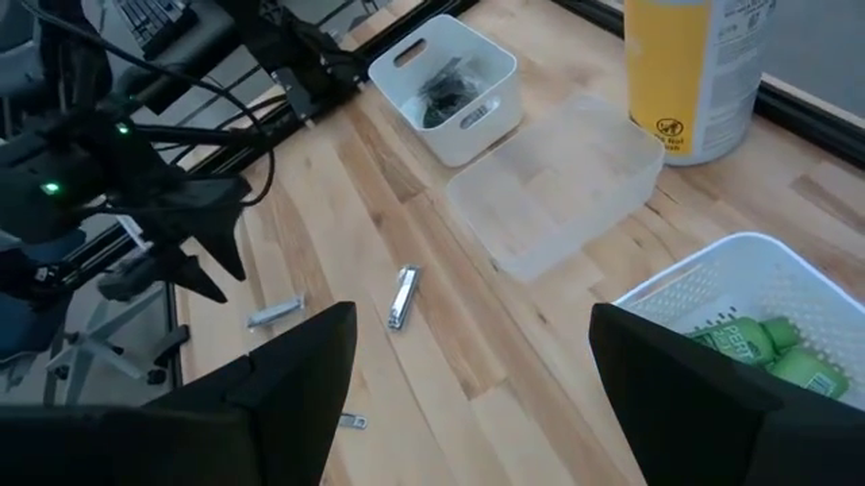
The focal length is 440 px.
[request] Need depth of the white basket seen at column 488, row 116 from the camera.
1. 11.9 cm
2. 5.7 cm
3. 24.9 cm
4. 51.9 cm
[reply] 4
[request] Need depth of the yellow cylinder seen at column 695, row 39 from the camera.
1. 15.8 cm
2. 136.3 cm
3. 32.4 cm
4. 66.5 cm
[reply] 3
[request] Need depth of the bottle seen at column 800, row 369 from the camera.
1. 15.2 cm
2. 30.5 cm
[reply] 2
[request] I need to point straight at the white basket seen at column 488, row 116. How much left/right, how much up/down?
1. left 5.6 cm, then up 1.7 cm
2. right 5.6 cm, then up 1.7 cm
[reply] 2
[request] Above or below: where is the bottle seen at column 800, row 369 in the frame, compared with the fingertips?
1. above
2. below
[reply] 2
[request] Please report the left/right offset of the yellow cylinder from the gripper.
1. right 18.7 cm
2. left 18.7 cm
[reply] 1
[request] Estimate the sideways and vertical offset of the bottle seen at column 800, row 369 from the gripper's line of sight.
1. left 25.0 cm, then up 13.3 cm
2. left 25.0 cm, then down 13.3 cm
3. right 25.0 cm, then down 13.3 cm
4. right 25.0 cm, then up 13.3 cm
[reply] 3
